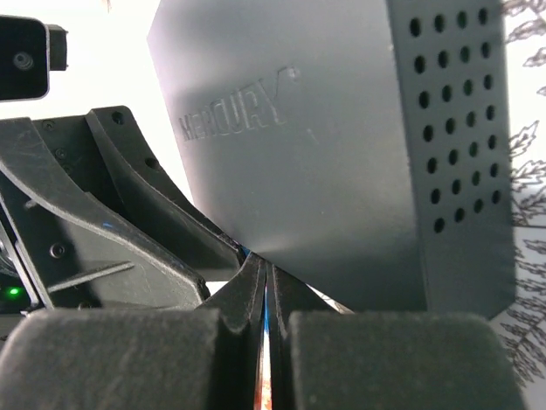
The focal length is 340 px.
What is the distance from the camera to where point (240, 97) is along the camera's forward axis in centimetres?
9.3

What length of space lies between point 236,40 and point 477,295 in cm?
7.8

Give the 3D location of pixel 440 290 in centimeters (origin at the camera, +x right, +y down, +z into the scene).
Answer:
(3.0, 1.5, 6.1)

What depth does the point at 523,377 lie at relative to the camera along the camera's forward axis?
0.07 m

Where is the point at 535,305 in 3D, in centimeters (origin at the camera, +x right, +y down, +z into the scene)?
(5.1, 1.9, 6.6)

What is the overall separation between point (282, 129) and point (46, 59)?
166 millimetres

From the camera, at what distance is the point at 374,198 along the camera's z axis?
6.3 centimetres

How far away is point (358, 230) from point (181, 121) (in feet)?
0.34

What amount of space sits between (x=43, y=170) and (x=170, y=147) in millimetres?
191

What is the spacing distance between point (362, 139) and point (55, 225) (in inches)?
5.93

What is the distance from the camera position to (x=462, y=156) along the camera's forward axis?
57 millimetres

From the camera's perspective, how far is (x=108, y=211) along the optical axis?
0.470 ft

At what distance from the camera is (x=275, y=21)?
6.9 cm

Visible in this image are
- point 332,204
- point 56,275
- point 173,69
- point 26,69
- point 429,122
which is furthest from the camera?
point 26,69

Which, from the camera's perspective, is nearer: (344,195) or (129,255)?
(344,195)

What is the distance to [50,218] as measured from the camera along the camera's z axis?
155 millimetres

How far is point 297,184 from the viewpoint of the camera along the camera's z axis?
0.277 feet

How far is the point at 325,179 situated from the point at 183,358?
0.168 ft

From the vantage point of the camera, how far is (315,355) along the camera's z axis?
0.03 metres

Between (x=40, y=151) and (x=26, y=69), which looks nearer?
(x=40, y=151)

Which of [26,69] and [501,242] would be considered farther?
[26,69]

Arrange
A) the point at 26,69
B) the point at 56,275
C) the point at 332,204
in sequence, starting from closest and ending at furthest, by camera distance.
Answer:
the point at 332,204 → the point at 56,275 → the point at 26,69

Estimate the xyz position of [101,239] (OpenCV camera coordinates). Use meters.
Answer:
(-0.071, 0.015, 0.142)
